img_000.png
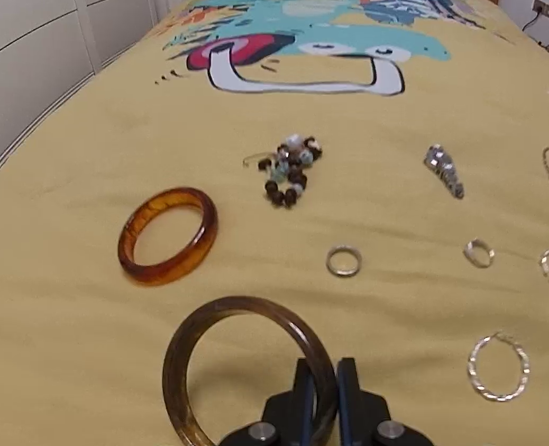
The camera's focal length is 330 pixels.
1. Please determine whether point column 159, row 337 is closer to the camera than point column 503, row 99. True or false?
True.
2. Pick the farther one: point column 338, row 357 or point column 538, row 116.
point column 538, row 116
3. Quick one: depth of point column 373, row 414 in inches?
3.0
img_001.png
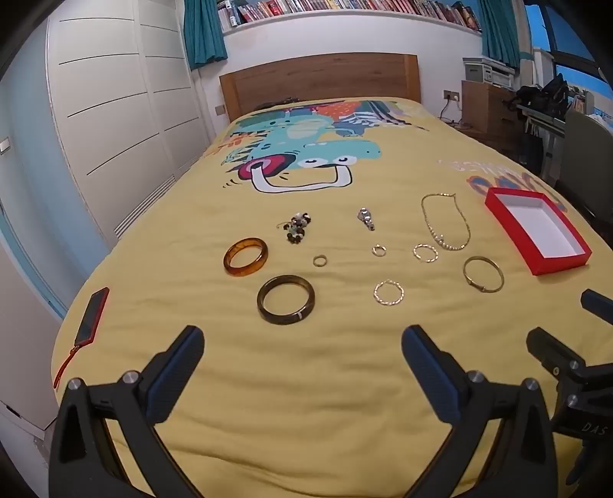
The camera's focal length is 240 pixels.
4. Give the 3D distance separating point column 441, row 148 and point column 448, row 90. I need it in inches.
57.3
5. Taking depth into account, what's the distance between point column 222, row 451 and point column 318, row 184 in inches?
20.3
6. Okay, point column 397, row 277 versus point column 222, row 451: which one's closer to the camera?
point column 222, row 451
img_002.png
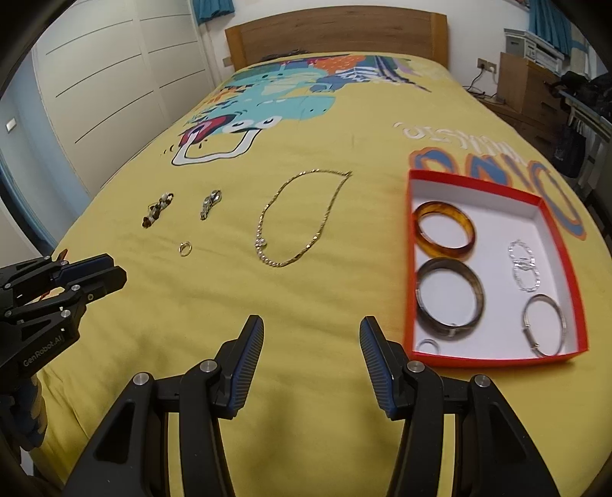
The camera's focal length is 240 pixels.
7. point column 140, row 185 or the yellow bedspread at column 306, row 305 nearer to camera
yellow bedspread at column 306, row 305
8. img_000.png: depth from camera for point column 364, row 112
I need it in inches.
11.7
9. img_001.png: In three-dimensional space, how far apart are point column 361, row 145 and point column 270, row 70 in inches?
51.6
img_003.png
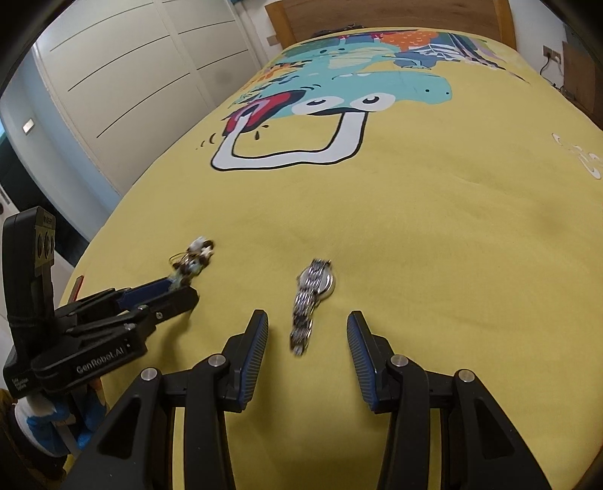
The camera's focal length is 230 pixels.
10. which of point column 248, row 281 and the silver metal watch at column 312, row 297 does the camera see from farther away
point column 248, row 281
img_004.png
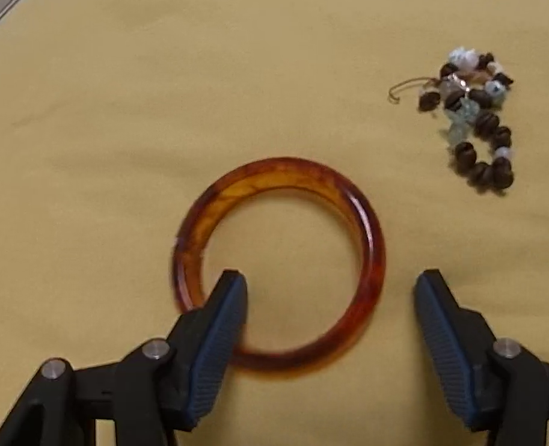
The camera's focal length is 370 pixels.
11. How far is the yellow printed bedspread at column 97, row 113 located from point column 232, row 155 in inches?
3.9
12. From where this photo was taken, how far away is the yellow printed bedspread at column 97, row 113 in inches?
7.5
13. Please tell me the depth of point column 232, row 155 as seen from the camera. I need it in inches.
6.0
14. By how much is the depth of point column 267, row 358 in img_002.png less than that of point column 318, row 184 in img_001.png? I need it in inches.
13.4
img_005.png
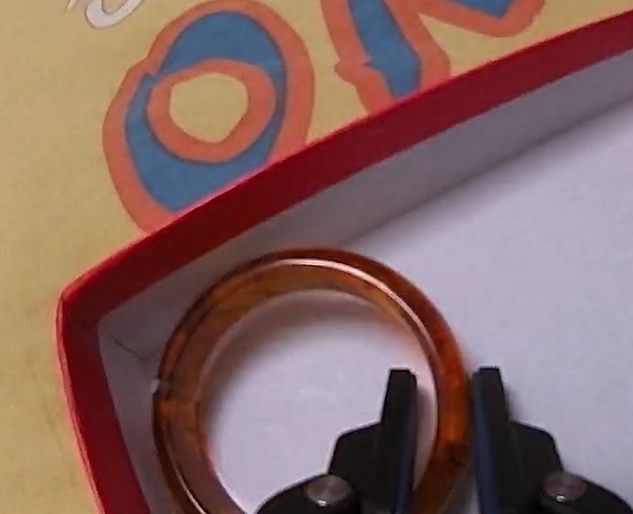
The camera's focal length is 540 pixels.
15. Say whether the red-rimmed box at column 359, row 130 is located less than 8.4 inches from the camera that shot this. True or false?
True.
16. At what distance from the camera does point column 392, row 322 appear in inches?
5.1
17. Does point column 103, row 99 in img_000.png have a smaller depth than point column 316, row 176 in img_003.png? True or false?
False.
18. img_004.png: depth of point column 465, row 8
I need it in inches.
6.6
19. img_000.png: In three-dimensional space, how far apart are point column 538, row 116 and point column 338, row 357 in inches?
15.2
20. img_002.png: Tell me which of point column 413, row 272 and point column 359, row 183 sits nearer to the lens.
point column 413, row 272
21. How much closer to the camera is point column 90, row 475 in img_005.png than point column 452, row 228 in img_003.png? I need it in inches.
1.3
